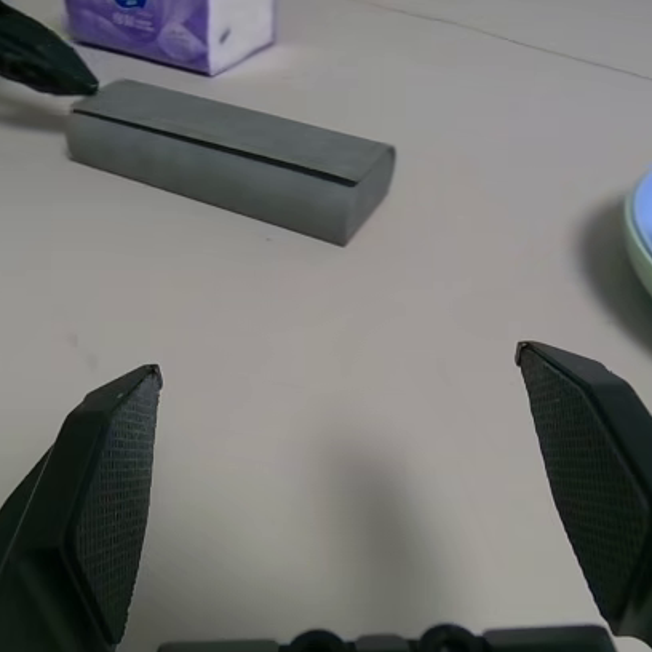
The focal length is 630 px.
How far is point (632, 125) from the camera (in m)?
0.456
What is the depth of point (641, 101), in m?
0.491
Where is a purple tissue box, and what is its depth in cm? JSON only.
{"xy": [198, 18], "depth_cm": 40.4}
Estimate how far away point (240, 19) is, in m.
0.438
